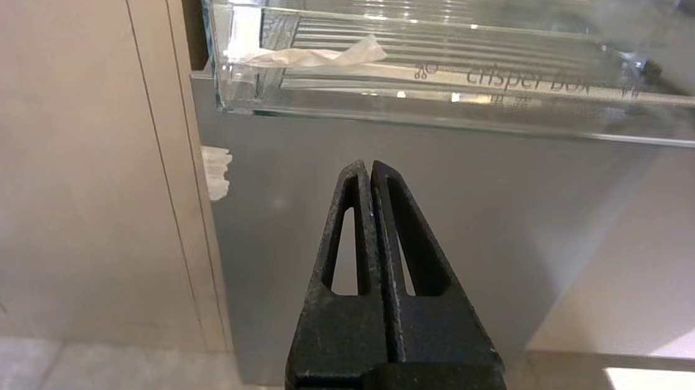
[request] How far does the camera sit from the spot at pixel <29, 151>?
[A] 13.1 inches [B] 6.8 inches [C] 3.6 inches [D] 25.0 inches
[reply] [D] 25.0 inches
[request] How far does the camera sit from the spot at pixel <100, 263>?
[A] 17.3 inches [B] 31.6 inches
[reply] [B] 31.6 inches
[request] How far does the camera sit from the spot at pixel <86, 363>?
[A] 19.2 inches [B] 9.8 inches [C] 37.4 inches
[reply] [C] 37.4 inches
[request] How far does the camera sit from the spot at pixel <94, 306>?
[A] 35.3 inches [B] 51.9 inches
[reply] [A] 35.3 inches
